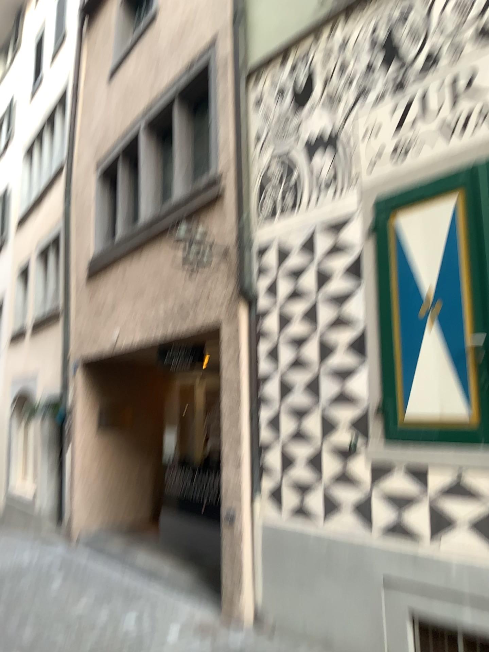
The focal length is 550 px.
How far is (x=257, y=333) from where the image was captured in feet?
14.4

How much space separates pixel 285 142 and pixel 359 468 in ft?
8.41

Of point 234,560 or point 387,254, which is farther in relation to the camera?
point 234,560

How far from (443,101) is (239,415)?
8.85 feet

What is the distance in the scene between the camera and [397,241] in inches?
139

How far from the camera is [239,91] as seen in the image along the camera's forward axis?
482 cm

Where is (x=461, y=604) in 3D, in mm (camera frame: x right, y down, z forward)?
(1179, 1510, 2967)

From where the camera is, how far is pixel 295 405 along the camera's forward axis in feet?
13.2

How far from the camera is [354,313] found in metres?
3.73

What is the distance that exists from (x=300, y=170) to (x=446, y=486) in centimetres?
249

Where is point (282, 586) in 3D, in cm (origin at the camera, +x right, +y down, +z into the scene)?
(28, 188, 395)

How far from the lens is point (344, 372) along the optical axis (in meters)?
3.75

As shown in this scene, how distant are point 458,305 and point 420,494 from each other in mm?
1131

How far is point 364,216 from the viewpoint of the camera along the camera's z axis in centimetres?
375

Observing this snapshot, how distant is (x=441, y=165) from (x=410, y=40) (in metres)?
0.90

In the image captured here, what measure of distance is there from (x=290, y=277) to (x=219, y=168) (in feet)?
4.61

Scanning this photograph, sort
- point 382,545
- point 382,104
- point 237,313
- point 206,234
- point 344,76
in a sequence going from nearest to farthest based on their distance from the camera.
point 382,545
point 382,104
point 344,76
point 237,313
point 206,234

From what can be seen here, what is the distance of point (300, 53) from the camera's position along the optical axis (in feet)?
14.0

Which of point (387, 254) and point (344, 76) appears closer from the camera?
point (387, 254)

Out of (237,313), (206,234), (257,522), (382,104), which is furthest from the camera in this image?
(206,234)

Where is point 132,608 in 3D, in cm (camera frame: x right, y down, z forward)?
(-93, 236, 457)

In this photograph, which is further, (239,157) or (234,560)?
(239,157)

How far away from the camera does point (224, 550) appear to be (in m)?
4.47
